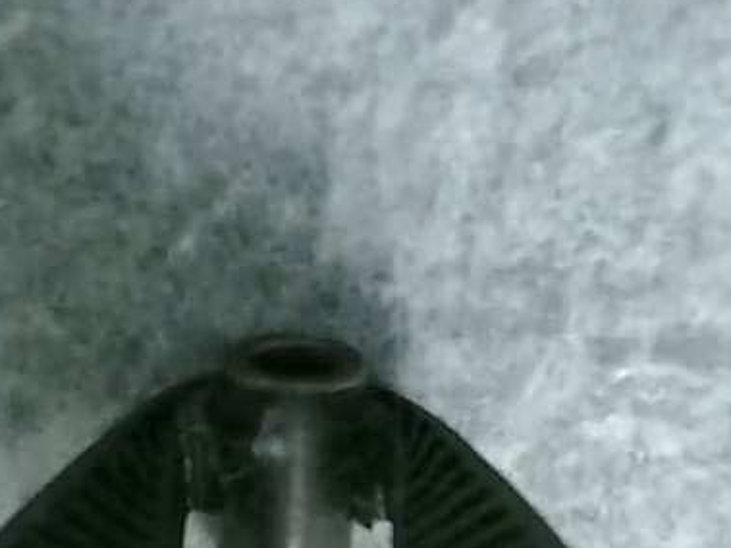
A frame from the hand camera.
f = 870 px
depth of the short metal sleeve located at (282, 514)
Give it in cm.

10 cm.

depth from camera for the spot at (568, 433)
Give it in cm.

12 cm.

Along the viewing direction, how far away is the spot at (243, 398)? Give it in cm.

10 cm.

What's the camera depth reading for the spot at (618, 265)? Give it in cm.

12 cm.

